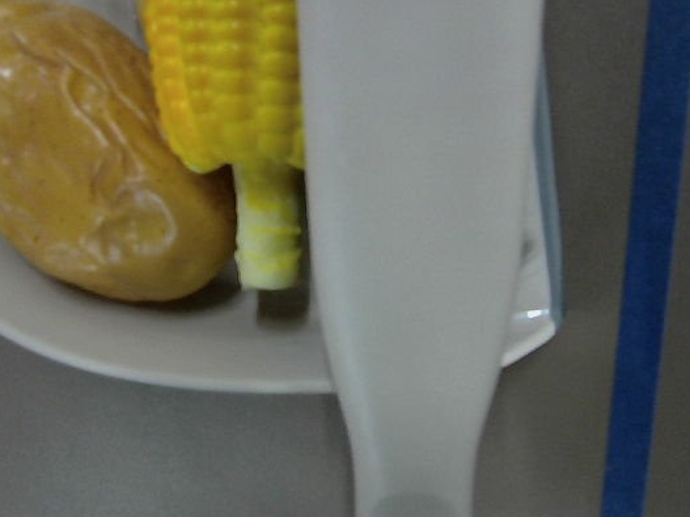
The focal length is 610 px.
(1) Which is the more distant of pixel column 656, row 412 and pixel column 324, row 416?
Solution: pixel column 324, row 416
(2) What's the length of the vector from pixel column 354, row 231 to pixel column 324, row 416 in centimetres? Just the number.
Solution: 11.1
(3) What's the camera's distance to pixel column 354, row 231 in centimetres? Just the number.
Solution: 8.9
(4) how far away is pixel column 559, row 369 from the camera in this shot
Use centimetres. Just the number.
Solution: 15.5
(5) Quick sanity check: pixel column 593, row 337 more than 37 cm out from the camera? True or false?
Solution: false
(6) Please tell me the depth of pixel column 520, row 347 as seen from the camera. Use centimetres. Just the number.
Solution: 15.2
